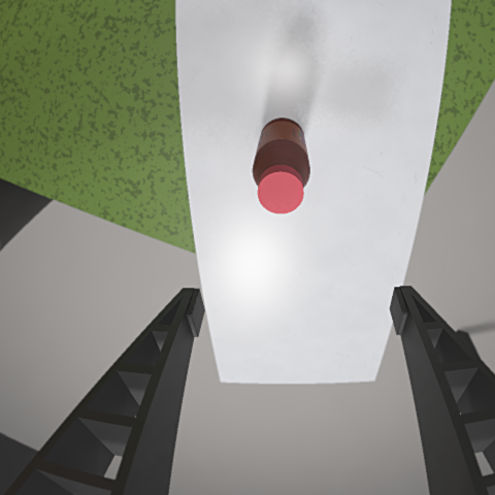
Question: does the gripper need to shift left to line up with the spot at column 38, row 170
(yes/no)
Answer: yes

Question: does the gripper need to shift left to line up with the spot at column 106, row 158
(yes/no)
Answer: yes

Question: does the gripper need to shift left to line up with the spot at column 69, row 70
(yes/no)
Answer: yes

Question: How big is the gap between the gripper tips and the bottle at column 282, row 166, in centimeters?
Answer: 11.1 cm

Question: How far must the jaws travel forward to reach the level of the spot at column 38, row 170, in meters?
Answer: 0.224 m

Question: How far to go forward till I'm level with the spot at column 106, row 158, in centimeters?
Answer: 22.7 cm

